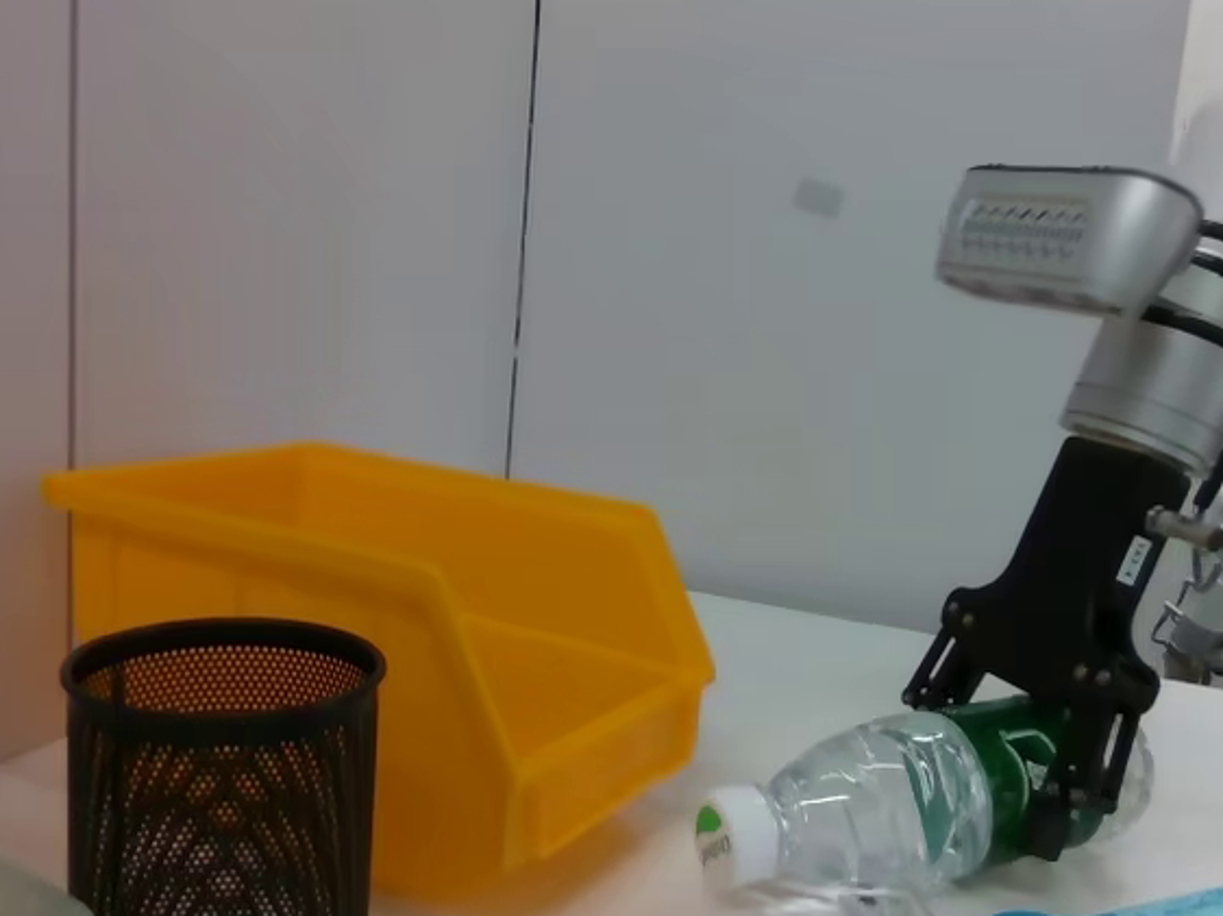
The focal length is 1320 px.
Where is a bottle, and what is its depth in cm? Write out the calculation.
Pixel: (904, 803)
Endpoints: (871, 722), (895, 888)
Apparent size = √((895 − 871)² + (888 − 722)²) = 168 px
Real size ≈ 5.7 cm
Distance from the camera = focal length × real size / apparent size = 1320 × 5.7 / 168 = 44.8 cm
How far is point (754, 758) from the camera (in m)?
0.59
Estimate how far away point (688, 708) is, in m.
0.50
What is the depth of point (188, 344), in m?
0.59
